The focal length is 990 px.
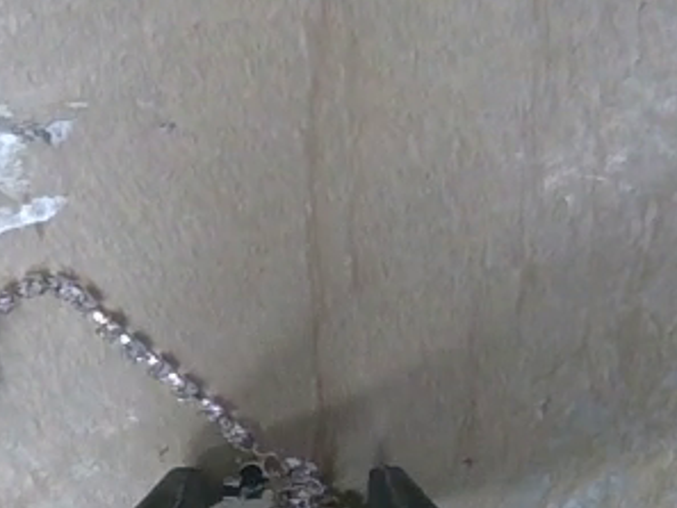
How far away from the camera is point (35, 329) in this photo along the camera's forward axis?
14.0cm

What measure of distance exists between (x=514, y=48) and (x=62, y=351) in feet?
0.242

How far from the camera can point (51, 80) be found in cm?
12.8

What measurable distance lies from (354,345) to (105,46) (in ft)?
0.170

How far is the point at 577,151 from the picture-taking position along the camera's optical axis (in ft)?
0.434

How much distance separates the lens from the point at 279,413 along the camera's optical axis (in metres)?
0.145

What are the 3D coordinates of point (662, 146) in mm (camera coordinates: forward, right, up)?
(132, 42, 13)

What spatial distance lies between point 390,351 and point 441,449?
1.8cm

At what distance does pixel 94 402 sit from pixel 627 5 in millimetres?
89

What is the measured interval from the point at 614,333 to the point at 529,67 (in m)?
0.040

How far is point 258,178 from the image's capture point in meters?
0.133

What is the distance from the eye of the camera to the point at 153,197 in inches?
5.25

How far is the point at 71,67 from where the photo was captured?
0.419 feet

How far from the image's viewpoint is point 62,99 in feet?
0.423

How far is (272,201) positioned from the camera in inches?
5.27

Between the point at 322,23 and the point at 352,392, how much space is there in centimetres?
5.1

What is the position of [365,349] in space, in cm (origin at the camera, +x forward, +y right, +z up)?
(14.2, 0.4, -1.4)

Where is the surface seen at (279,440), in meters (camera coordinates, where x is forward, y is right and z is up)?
(0.146, -0.009, -0.028)
